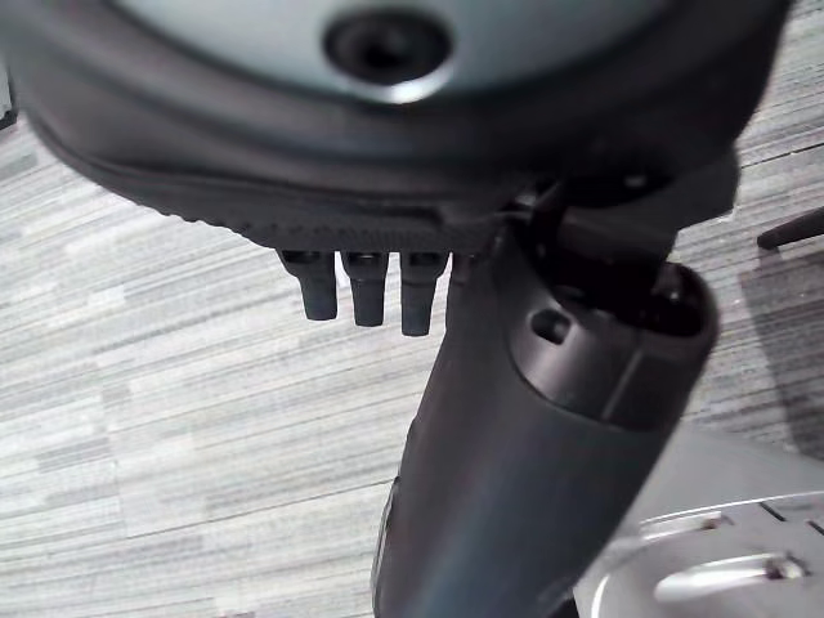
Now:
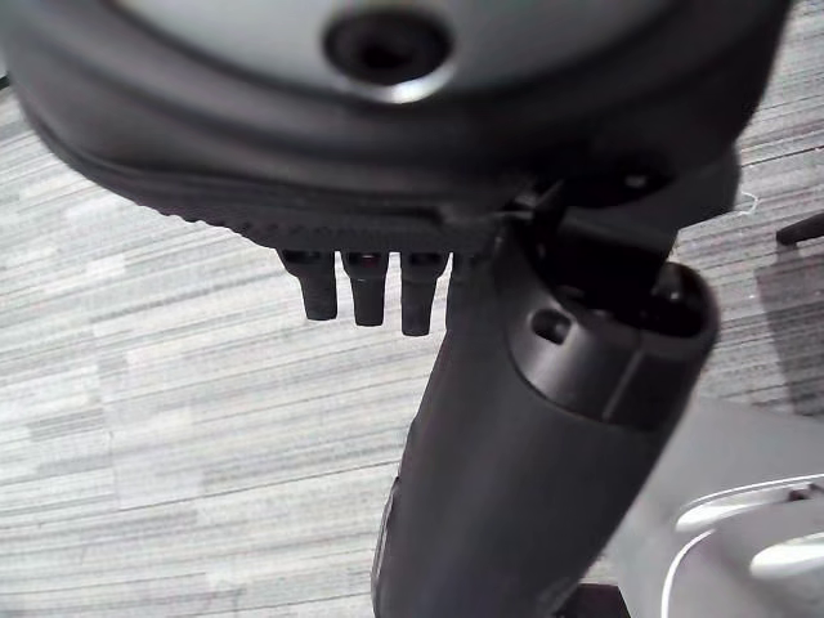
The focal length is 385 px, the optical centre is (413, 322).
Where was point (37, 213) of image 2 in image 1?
[39, 248]
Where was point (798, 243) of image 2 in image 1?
[780, 247]
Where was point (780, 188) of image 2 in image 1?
[760, 195]
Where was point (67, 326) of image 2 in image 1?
[71, 358]
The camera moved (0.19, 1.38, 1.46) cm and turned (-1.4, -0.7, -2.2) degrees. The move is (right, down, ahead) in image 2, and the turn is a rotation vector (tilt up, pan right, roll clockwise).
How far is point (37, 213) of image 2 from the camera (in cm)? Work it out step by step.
Same point in image 1: (39, 248)
Lens distortion: small
With the camera's turn undone = (39, 248) rotated by (1.4, 0.7, 2.2) degrees = (49, 225)
Disparity in x = 49 − 37 = 12 px
Pixels from centre = 49 − 413 = -364 px
Depth = (focal length × move right − pixels from centre × move ahead) ÷ disparity = (385 × 0.19 − (-364) × 1.46) ÷ 12 = (73.15 − (-531.44)) ÷ 12 = 604.59 ÷ 12 = 50.4 cm
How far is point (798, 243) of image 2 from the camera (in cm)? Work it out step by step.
Same point in image 1: (780, 247)
Lens distortion: small
With the camera's turn undone = (780, 247) rotated by (1.4, 0.7, 2.2) degrees = (794, 251)
Disparity in y = 251 − 243 = 8 px, too small to triangulate
Depth by eye ≈ 74.1 cm
